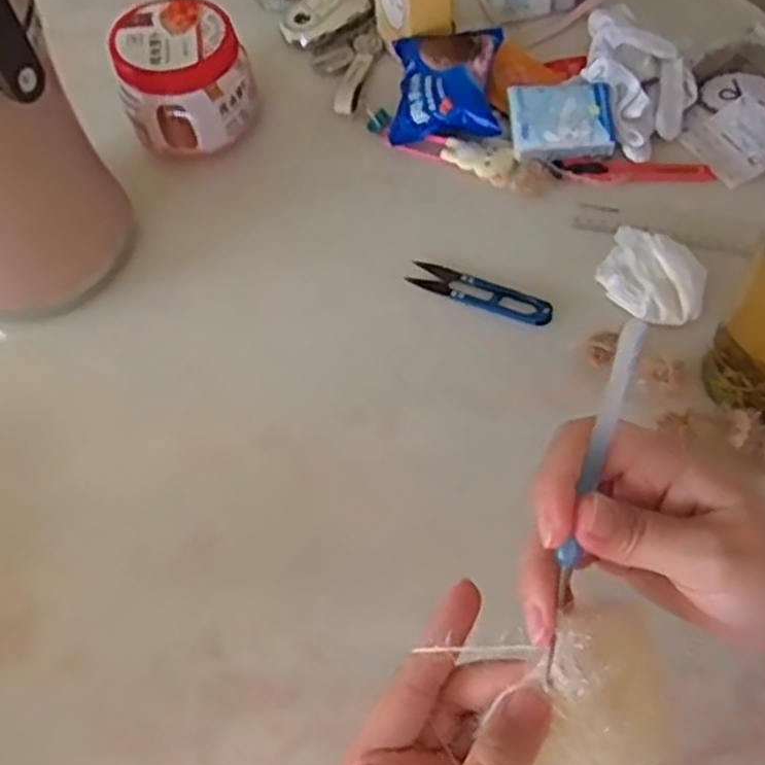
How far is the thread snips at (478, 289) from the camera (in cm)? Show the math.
Edge pixels: (406, 276), (547, 325)
Real size: about 9.9 cm
Size in the image = sqrt((547 - 406)^2 + (325 - 276)^2) = 149 px
Focal length: about 820 px
Depth = focal length * real size / size in the image = 820 * 9.9 / 149 = 54.5 cm
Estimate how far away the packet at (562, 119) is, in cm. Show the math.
Edge pixels: (509, 119), (613, 119)
Real size: about 7.6 cm
Size in the image = 613 - 509 = 104 px
Depth = focal length * real size / size in the image = 820 * 7.6 / 104 = 59.9 cm
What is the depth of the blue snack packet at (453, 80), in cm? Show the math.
Edge pixels: (446, 35), (446, 137)
Real size: about 7.7 cm
Size in the image = 137 - 35 = 102 px
Depth = focal length * real size / size in the image = 820 * 7.7 / 102 = 61.9 cm
